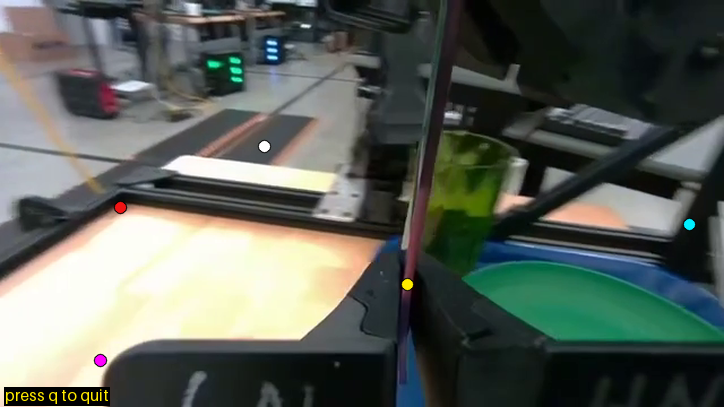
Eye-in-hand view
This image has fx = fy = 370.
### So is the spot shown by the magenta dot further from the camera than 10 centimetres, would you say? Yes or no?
Yes

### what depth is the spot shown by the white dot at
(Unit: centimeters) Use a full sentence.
Relative to the camera, the spot shown by the white dot sits at a depth of 304.2 centimetres.

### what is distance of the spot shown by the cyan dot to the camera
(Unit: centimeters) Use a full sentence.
The estimated depth of the spot shown by the cyan dot from the camera is 39.7 centimetres.

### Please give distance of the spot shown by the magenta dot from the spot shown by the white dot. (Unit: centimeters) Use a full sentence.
Measured point to point, the spot shown by the magenta dot and the spot shown by the white dot are 288.7 centimetres apart.

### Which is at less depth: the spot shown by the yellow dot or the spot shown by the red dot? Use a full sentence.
Of the spot shown by the yellow dot and the spot shown by the red dot, the shallower in depth is the spot shown by the yellow dot.

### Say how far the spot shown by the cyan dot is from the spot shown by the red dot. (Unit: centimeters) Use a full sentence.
Taking depth into account, the spot shown by the cyan dot and the spot shown by the red dot are 69.8 centimetres apart.

